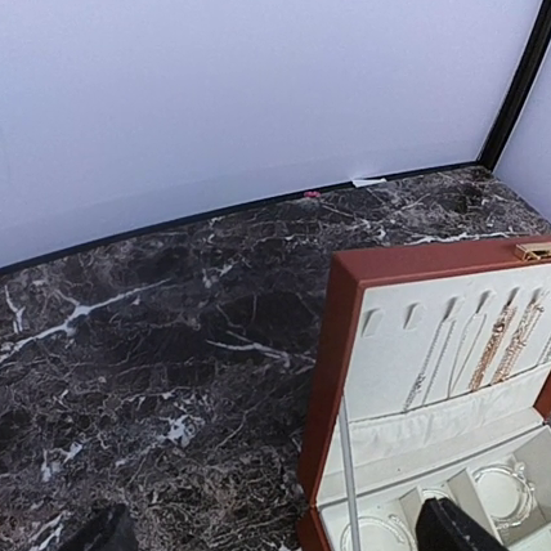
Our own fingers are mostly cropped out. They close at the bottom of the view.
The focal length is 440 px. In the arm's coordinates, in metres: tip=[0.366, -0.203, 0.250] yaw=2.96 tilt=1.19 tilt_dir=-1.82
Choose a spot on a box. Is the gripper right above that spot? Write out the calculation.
Box: pixel (452, 343)
Where the gripper would land: below the picture
Error right in the picture ≈ 0.119 m
Error up in the picture ≈ 0.125 m
Picture right, in the arm's axes = (cos(yaw), sin(yaw)) = (cos(2.96), sin(2.96)) = (-0.984, 0.181)
Picture up, in the arm's axes = (-sin(yaw), cos(yaw)) = (-0.181, -0.984)
Move = error right · picture right + error up · picture up = 0.119 · (-0.984, 0.181) + 0.125 · (-0.181, -0.984) = (-0.140, -0.101) m
Goal = tip + move = (0.366, -0.203) + (-0.140, -0.101) = (0.226, -0.304) m
Distance to move = √((-0.140)² + (-0.101)²) = 0.173 m
Lined up (within 0.02 m)? 0.173 ≥ 0.02, so no
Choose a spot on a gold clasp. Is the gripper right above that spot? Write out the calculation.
Gold clasp: pixel (532, 252)
Where the gripper would land: below the picture
Error right in the picture ≈ 0.139 m
Error up in the picture ≈ 0.131 m
Picture right, in the arm's axes = (cos(yaw), sin(yaw)) = (cos(2.96), sin(2.96)) = (-0.984, 0.181)
Picture up, in the arm's axes = (-sin(yaw), cos(yaw)) = (-0.181, -0.984)
Move = error right · picture right + error up · picture up = 0.139 · (-0.984, 0.181) + 0.131 · (-0.181, -0.984) = (-0.160, -0.104) m
Goal = tip + move = (0.366, -0.203) + (-0.160, -0.104) = (0.206, -0.307) m
Distance to move = √((-0.160)² + (-0.104)²) = 0.191 m
Lined up (within 0.02 m)? 0.191 ≥ 0.02, so no
